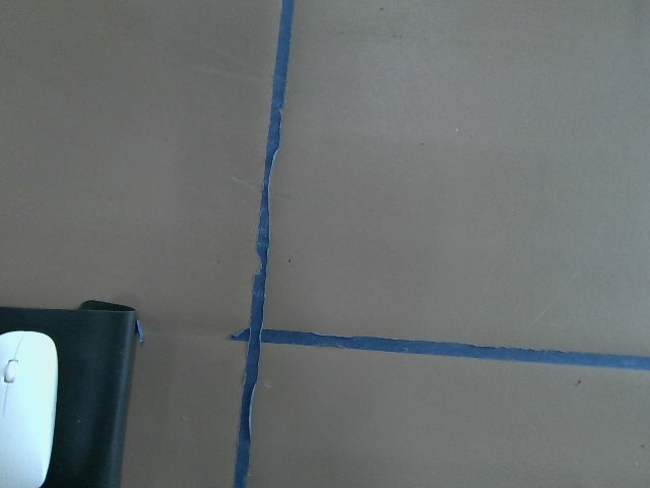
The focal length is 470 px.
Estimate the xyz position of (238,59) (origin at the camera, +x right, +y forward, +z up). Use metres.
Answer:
(-0.071, 0.377, 0.147)

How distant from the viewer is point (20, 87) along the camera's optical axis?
0.376 metres

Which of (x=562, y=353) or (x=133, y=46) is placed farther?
(x=133, y=46)

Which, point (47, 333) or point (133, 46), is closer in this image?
point (47, 333)

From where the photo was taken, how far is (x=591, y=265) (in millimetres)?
358

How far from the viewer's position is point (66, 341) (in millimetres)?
348

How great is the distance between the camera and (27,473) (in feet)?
1.043

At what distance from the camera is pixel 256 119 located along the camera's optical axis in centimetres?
37.2

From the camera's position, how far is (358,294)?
1.173ft

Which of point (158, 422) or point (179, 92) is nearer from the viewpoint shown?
point (158, 422)

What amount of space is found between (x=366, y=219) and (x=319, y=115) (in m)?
0.090

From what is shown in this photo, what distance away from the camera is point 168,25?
0.380 meters

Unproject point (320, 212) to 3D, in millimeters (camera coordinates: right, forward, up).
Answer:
(-4, 364, 23)

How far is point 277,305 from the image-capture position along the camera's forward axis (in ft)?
1.172

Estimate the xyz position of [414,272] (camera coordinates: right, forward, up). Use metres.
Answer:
(0.068, 0.359, -0.023)

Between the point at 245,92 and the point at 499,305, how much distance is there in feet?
0.846

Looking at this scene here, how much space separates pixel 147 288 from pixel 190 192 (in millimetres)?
80

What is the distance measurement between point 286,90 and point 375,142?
0.082m

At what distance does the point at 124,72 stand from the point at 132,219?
0.391 ft

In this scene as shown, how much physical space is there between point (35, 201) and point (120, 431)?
0.618ft

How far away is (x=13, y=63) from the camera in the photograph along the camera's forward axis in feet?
1.241
